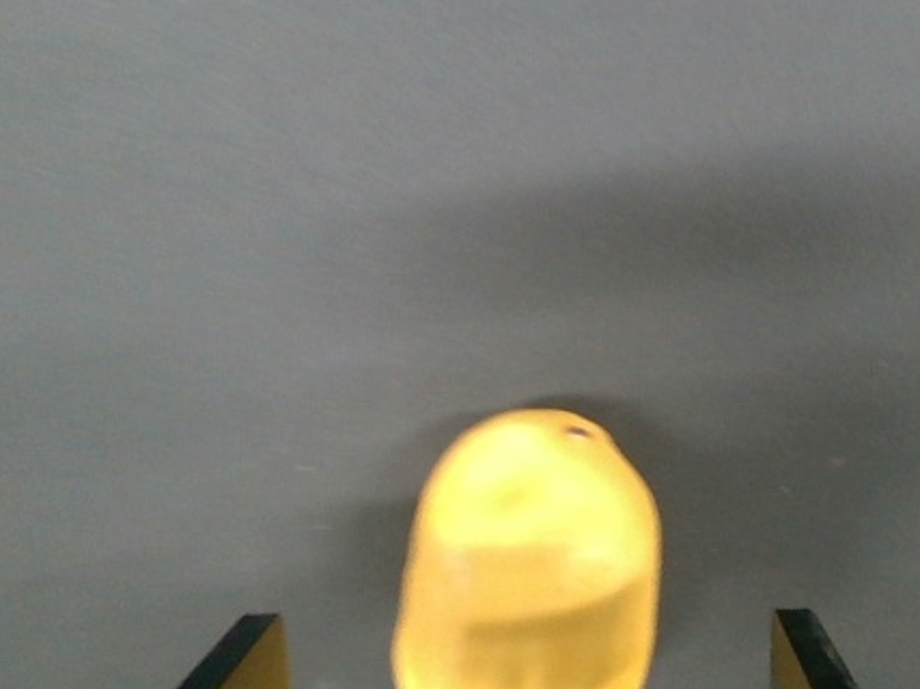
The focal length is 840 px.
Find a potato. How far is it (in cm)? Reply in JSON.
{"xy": [528, 593], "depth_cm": 17.9}
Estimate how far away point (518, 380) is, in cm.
21.2
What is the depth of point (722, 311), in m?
0.21
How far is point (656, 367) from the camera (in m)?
0.21
